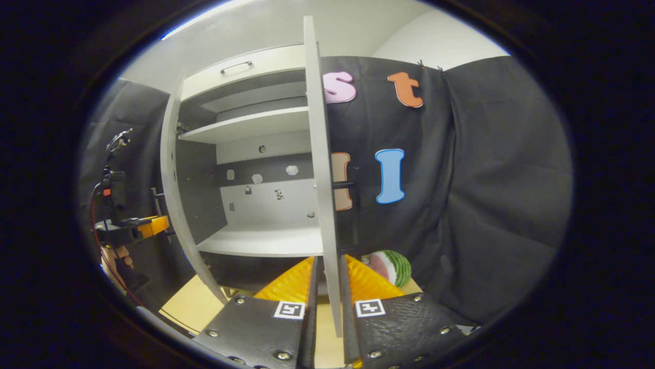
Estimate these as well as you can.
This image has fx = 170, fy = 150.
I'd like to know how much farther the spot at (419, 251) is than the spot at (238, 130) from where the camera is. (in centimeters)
38.6 centimetres

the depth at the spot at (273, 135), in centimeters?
62.8 centimetres

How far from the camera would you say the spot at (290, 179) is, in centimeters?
67.1 centimetres

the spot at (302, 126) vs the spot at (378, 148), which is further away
The spot at (378, 148)

